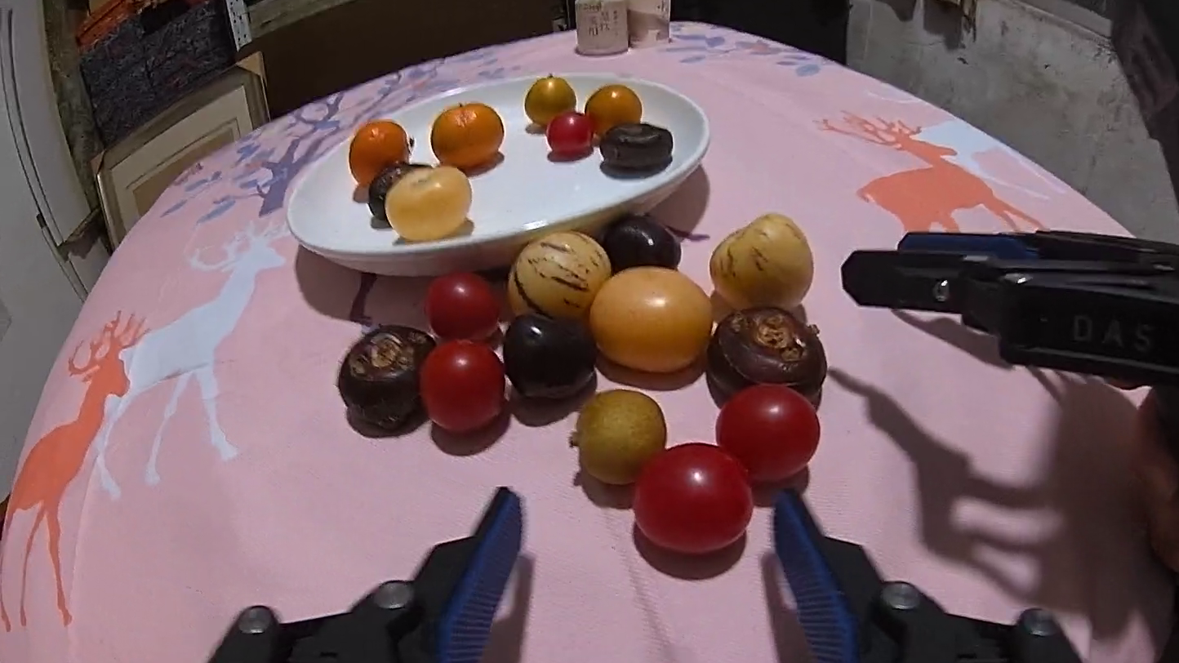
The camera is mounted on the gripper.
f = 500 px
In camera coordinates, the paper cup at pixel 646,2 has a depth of 52 cm.
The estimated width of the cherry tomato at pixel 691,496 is 3 cm.
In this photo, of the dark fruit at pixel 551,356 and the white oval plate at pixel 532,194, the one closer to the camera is the dark fruit.
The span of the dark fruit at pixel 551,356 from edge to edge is 3 cm.
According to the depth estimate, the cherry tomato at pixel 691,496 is 12 cm from the camera.
